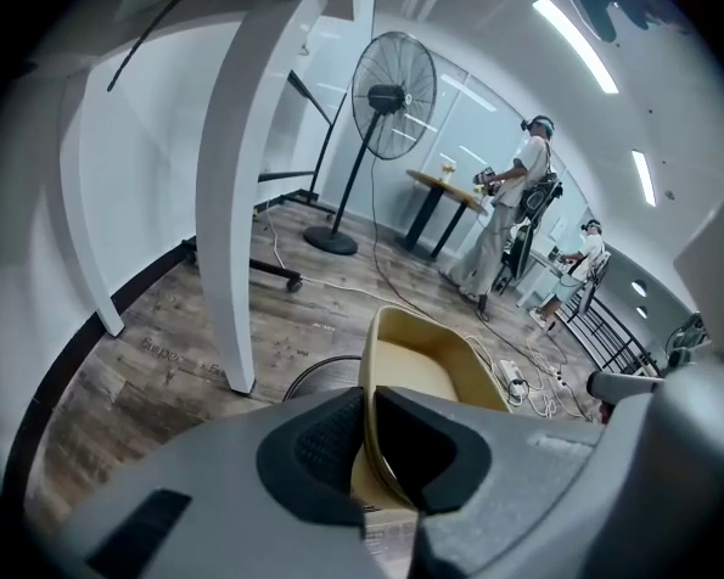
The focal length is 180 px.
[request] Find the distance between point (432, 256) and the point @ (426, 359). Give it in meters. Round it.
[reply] 2.2 m
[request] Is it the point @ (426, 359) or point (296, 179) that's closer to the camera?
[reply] the point @ (426, 359)
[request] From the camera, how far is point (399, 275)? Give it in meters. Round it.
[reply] 1.3 m
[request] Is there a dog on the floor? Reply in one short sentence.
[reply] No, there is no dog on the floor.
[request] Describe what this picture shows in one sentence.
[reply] A gripper holds the edge of a yellowish tray-like container in a room with a wood-look floor, a large standing fan, and two people wearing headgear and backpacks in the background.
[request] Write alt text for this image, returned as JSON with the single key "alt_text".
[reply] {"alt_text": "Fisheye view from a gripper pinching a yellowish container, with white table legs, a standing fan and two people wearing head-mounted gear in a bright room."}
